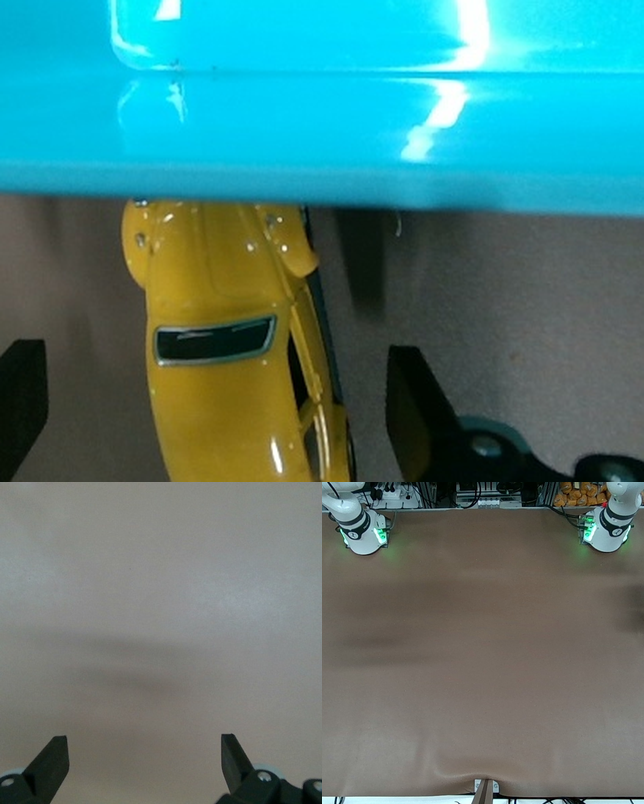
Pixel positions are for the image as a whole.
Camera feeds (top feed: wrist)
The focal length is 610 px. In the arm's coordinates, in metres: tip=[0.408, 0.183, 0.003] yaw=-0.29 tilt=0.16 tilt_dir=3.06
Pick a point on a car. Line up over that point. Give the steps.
Car: at (237, 396)
Spot straight below the gripper: (217, 381)
Offset right in the image ~ 0.009 m
Offset up in the image ~ 0.008 m, ignoring height (the point only appears below the landing spot because of the viewpoint)
Image right, in the arm's axes = (cos(yaw), sin(yaw)) = (cos(-0.29), sin(-0.29)) = (0.958, -0.286)
Image up, in the arm's axes = (-sin(yaw), cos(yaw)) = (0.286, 0.958)
Move = offset right * image right + offset up * image up = 0.009 * (0.958, -0.286) + 0.008 * (0.286, 0.958) = (0.011, 0.005) m
Goal = tip + move = (0.408, 0.183) + (0.011, 0.005) = (0.419, 0.188) m
Length of the move = sqrt(0.011**2 + 0.005**2) = 0.012 m
Lined up before the move (within 0.02 m)? 0.012 < 0.02, so yes
